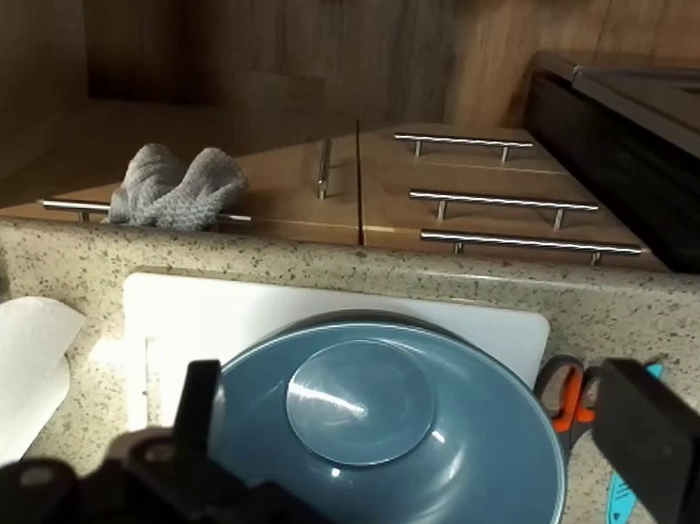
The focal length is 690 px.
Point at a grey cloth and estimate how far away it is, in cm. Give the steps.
Position in the image: (164, 196)
Endpoints: (122, 183), (243, 192)
Size in pixels = sqrt((243 - 122)^2 + (192 - 183)^2) = 121 px
Physical size: about 11.7 cm
Depth = focal length * physical size / size in pixels = 690 * 11.7 / 121 = 66.7 cm
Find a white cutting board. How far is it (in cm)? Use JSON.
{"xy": [198, 319], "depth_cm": 61.0}
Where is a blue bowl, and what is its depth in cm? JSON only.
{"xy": [378, 417], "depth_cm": 63.3}
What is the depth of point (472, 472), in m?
0.606
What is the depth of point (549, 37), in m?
1.243
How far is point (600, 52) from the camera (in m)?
1.245
